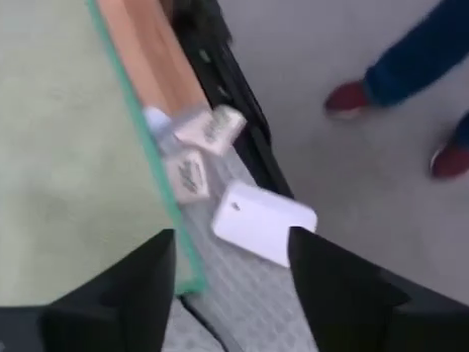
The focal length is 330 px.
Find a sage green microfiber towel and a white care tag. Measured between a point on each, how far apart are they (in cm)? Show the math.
Sage green microfiber towel: pixel (22, 195), depth ≈ 19.3 cm
White care tag: pixel (184, 165), depth ≈ 19.6 cm
Offset across the image ≈ 9.7 cm
Depth offset = 19.6 - 19.3 = 0.3 cm
Straight-line distance = sqrt(offset across the image^2 + depth offset^2) = sqrt(9.7^2 + 0.3^2) = 9.7 cm
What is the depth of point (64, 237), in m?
0.19
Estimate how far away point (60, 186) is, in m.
0.19
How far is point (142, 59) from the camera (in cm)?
20.9
